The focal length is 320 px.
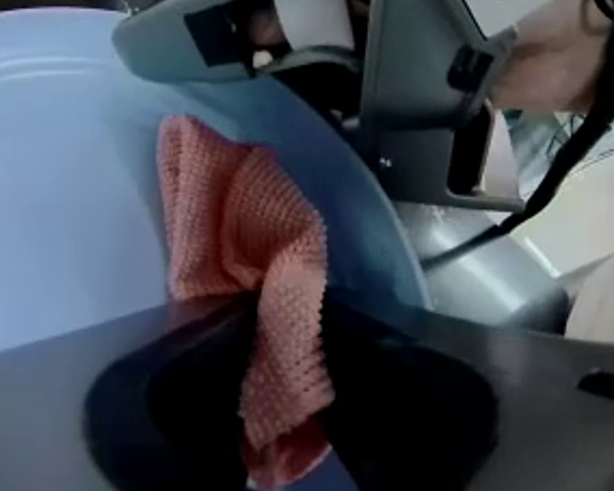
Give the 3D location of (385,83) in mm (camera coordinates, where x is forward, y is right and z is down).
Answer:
(70, 20, -37)

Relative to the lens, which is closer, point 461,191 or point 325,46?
point 325,46

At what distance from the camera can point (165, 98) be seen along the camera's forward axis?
13.7cm

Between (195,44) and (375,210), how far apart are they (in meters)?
0.09

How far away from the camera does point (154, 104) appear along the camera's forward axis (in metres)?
0.14

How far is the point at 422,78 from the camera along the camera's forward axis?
0.07 meters

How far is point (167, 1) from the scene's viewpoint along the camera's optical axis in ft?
0.26

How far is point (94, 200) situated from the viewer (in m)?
0.12

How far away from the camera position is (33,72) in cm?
10.7

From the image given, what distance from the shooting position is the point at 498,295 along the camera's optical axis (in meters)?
0.18

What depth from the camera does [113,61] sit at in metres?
0.12

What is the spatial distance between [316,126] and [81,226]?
10.5cm

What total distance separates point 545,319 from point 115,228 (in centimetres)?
24.5

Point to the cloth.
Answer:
(245, 273)

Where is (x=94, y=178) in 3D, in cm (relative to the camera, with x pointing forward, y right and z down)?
(12.1, -9.0, -2.3)

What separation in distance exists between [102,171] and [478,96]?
0.461ft

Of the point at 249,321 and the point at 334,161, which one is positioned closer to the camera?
the point at 249,321

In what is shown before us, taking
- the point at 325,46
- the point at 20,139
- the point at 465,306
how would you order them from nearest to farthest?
the point at 325,46 → the point at 20,139 → the point at 465,306
